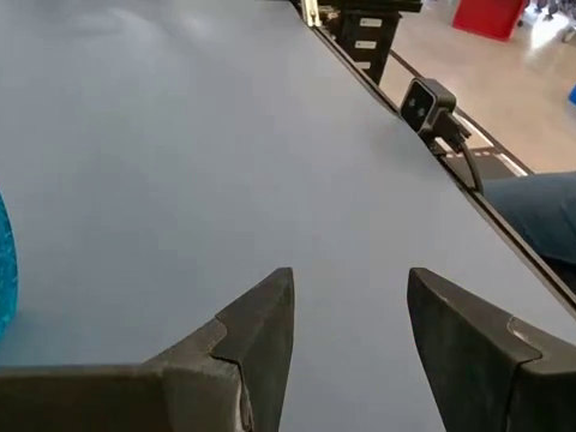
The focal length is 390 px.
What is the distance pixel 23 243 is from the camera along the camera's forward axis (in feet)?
0.799

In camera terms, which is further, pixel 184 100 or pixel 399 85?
pixel 399 85

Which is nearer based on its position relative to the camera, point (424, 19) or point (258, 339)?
point (258, 339)

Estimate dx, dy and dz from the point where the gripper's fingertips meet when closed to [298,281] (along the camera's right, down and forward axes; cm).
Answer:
(-1.1, 2.1, 13.7)

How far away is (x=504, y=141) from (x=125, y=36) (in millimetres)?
2290

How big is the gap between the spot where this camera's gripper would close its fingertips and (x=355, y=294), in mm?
140

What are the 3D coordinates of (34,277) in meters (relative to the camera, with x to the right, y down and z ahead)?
(-0.142, 0.035, 0.226)

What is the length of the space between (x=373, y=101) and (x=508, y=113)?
255.3 centimetres

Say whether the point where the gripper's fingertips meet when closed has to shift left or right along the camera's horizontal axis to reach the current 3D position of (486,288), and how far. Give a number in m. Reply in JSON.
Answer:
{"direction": "right", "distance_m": 0.118}

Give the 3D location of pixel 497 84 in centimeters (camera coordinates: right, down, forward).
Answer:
(161.0, -101.0, 286.6)

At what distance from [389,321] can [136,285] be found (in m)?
0.151

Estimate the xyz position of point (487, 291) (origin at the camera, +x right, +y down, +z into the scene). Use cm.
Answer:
(13.7, 5.1, 25.5)

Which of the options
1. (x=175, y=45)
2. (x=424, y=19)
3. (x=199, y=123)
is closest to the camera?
(x=199, y=123)

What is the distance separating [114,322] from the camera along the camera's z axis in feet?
0.696

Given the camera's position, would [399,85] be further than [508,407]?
Yes

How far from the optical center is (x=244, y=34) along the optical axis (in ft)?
1.788

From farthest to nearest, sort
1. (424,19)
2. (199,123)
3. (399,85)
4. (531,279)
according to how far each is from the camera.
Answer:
(424,19)
(399,85)
(199,123)
(531,279)

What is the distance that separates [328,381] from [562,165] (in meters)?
2.483

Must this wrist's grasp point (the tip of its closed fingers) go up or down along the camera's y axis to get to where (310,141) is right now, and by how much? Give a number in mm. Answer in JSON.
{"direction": "up", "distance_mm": 91}

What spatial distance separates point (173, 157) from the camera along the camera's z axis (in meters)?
0.324

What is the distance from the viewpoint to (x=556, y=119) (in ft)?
8.386

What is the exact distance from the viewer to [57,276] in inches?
9.00

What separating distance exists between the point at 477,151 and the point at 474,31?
92.73 inches

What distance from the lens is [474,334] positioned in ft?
0.219

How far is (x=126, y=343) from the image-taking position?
8.02 inches

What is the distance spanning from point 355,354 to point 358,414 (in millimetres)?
32

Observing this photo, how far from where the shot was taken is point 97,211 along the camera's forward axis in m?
0.270
